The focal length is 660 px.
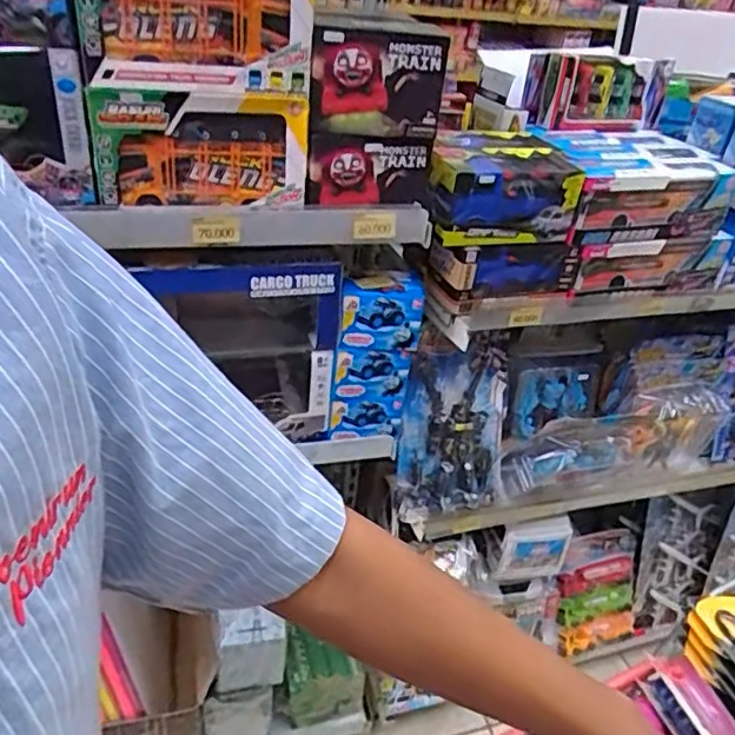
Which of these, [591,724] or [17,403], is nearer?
[17,403]

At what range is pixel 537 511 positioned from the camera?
119.1cm

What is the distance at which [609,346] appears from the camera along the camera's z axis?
1215 mm

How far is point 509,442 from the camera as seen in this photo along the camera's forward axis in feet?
4.074

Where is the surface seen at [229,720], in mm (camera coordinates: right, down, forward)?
(-255, 651, 1224)

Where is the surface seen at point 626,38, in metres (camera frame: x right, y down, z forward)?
(0.543, -0.692, 1.394)

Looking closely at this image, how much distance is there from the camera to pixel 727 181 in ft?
3.188

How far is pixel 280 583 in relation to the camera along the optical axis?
1.186 feet

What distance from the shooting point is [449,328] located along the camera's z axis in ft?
3.081

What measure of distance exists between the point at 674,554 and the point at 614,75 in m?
1.042

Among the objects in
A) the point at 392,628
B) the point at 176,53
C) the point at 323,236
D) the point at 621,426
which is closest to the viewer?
the point at 392,628

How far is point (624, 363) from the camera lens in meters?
1.214

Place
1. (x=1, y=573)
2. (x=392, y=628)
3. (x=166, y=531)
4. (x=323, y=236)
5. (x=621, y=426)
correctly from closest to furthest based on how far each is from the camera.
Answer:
(x=1, y=573)
(x=166, y=531)
(x=392, y=628)
(x=323, y=236)
(x=621, y=426)

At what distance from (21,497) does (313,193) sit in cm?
59.7

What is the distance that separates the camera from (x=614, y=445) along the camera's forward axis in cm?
105.9

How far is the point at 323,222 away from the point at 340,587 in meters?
0.494

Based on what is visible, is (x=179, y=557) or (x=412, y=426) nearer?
(x=179, y=557)

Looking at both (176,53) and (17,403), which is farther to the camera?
(176,53)

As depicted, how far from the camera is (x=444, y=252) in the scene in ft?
2.951

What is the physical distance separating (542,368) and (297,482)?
0.883 meters

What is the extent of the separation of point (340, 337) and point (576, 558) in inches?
34.13

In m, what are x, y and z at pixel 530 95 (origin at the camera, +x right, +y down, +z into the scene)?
(0.274, -0.455, 1.113)

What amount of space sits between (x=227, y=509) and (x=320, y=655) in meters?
1.096
